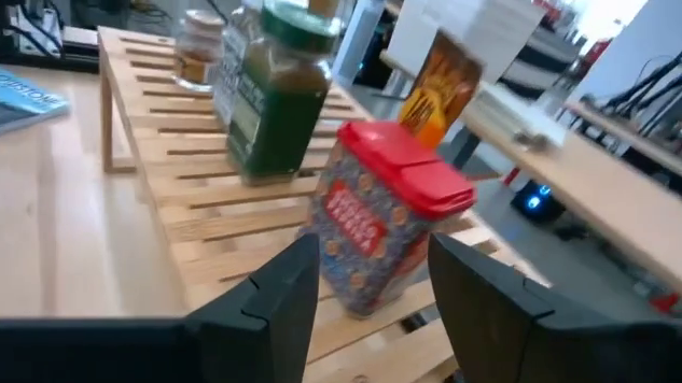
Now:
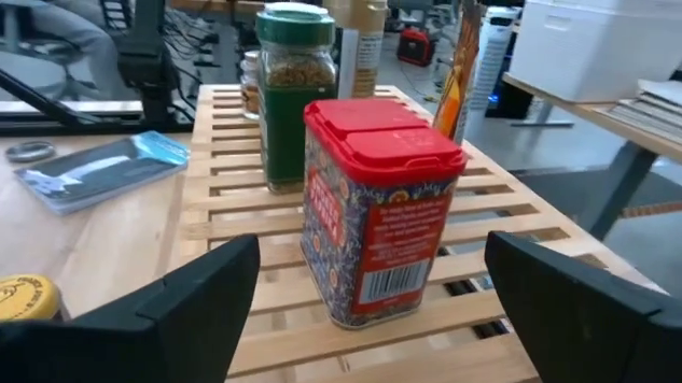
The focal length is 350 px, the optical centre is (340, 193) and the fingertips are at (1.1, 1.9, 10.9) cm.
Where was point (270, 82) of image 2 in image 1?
[275, 82]
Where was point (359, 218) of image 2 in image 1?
[408, 240]
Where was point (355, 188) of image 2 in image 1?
[412, 219]
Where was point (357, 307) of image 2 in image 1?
[374, 302]
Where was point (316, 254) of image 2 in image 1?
[328, 257]
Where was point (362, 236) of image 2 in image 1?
[404, 252]
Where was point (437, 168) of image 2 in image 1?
[466, 203]
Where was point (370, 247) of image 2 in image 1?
[404, 260]
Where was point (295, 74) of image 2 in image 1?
[299, 78]
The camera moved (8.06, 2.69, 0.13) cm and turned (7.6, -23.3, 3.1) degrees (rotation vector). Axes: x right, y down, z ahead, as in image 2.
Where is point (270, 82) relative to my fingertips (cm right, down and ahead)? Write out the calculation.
In image 1: (275, 82)
Lens distortion: small
Corrected for the turn = (275, 82) rotated by (-7.6, 23.3, -3.1) degrees = (415, 131)
Disparity in x = 415 - 270 = 145 px
Pixels from centre = 415 - 340 = 75 px
Depth = (focal length * move right - pixels from centre * move ahead) / disparity = (350 * 8.06 - 75 * 0.13) / 145 = (2821 - 9.75) / 145 = 2811.25 / 145 = 19.4 cm
Right of the camera = (x - centre x) * depth / focal length = (270 - 340) * 19.4 / 350 = -3.9 cm
Down from the camera = (y - centre y) * depth / focal length = (82 - 193) * 19.4 / 350 = -6.2 cm
From the fingertips = (right, down, depth) - fingertips = (-3.9, -6.2, 19.4) - (1.1, 1.9, 10.9) = (-5.0, -8.1, 8.5) cm
Is that point where the fingertips would close? no
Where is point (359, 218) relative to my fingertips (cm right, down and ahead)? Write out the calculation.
In image 1: (408, 240)
Lens distortion: small
Corrected for the turn = (408, 240) rotated by (-7.6, 23.3, -3.1) degrees = (589, 294)
Disparity in x = 589 - 359 = 230 px
Pixels from centre = 589 - 340 = 249 px
Depth = (focal length * move right - pixels from centre * move ahead) / disparity = (350 * 8.06 - 249 * 0.13) / 230 = (2821 - 32.37) / 230 = 2788.63 / 230 = 12.1 cm
Right of the camera = (x - centre x) * depth / focal length = (359 - 340) * 12.1 / 350 = 0.7 cm
Down from the camera = (y - centre y) * depth / focal length = (218 - 193) * 12.1 / 350 = 0.9 cm
From the fingertips = (right, down, depth) - fingertips = (0.7, 0.9, 12.1) - (1.1, 1.9, 10.9) = (-0.4, -1.0, 1.2) cm
Is that point where the fingertips would close? maybe
